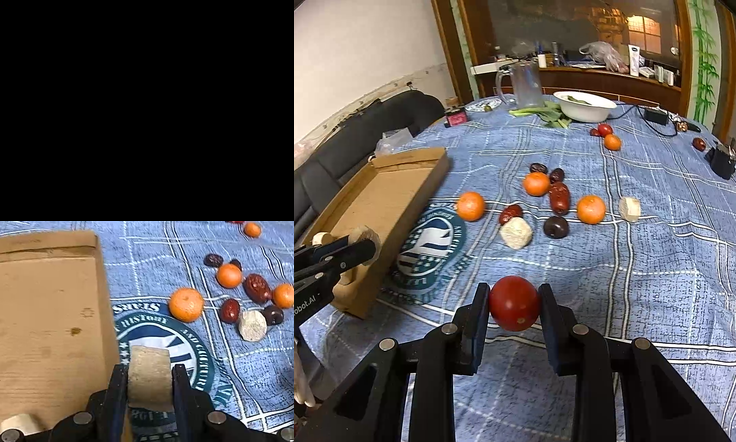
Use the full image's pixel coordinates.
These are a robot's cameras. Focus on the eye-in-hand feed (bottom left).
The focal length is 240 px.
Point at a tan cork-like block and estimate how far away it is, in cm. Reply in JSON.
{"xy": [149, 377], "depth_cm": 11.2}
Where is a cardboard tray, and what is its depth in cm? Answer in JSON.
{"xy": [14, 319], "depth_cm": 22.3}
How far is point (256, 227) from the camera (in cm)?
40.9
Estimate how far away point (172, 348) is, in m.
0.22
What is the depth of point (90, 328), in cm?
23.2
